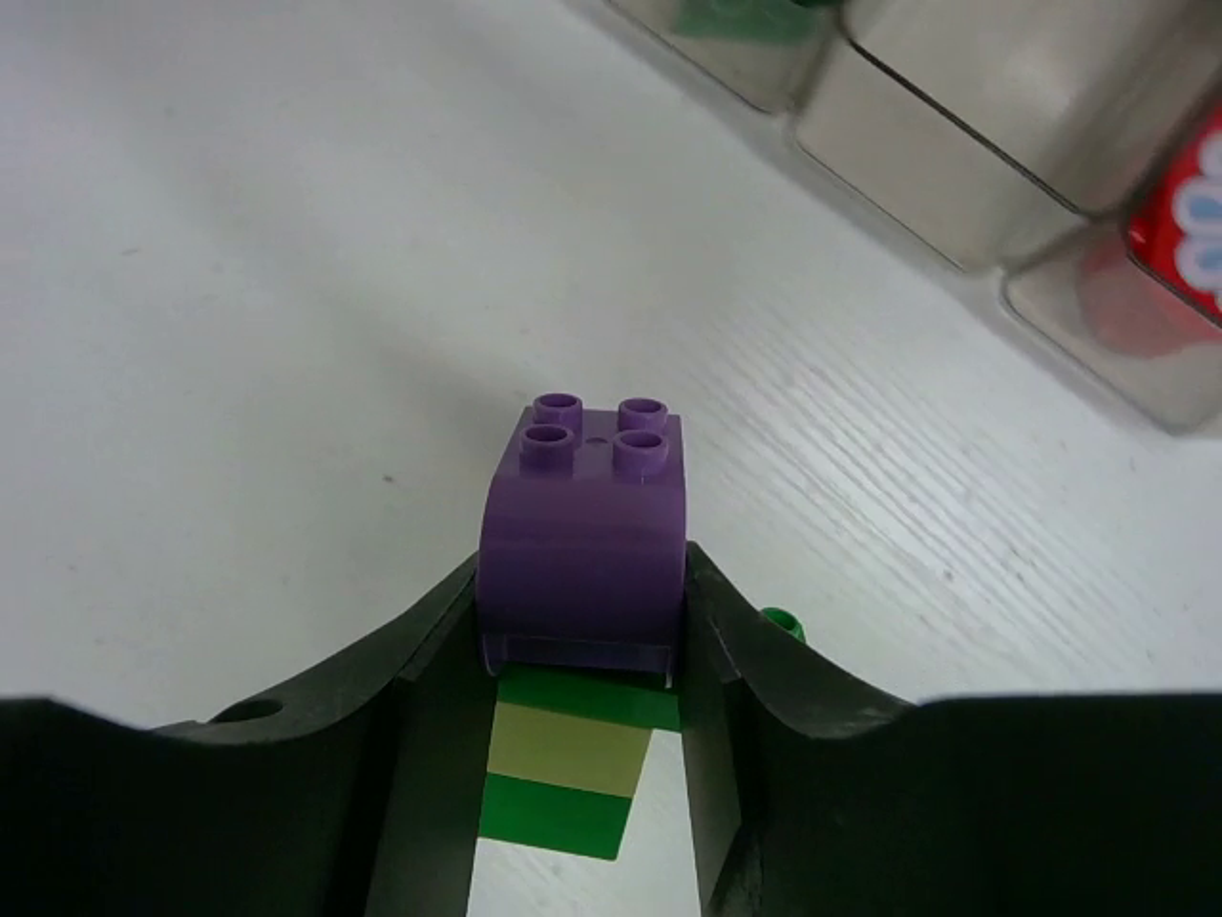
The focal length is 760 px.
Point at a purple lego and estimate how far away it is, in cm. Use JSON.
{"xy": [583, 539], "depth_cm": 11.6}
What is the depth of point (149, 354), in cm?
23.7
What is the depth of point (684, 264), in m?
0.230
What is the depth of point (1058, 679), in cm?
22.8
